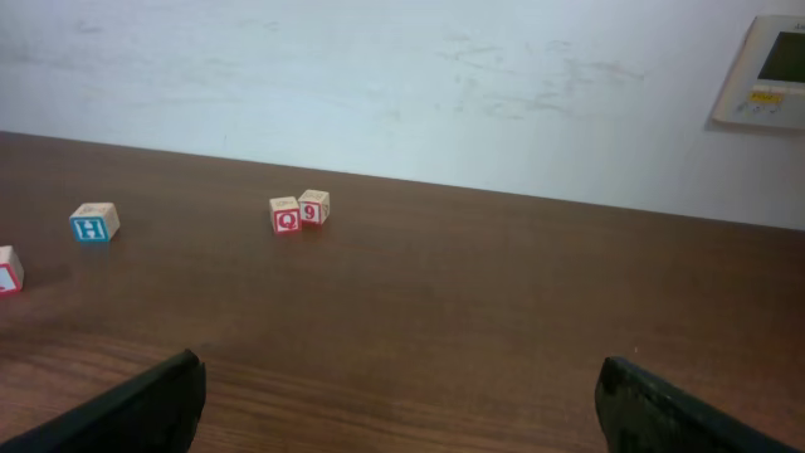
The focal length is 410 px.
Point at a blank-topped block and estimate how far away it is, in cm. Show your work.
Location: (93, 219)
Endpoints: (94, 203), (94, 240)
Apparent size = 240 − 203 = 37 px
Physical size ≈ 3.9 cm
Depth = focal length × physical size / apparent size = 410 × 3.9 / 37 = 43.2 cm
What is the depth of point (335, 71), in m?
0.559
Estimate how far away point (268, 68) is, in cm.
57.1
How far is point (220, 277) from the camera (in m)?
0.389
